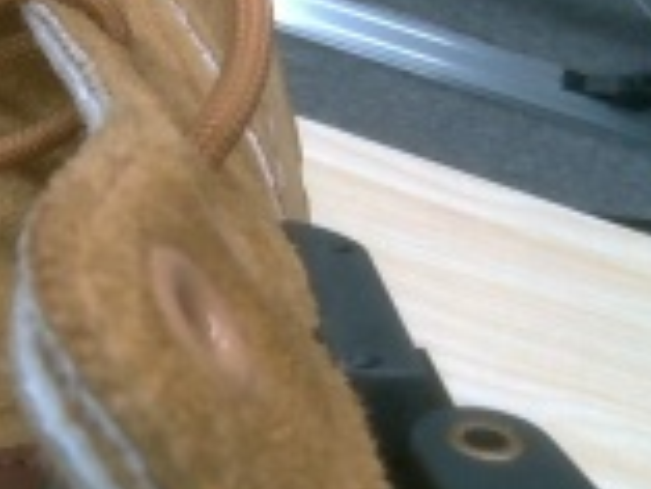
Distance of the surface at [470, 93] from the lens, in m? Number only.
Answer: 1.40
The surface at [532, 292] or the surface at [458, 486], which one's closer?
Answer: surface at [458, 486]
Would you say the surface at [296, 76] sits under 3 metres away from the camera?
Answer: Yes
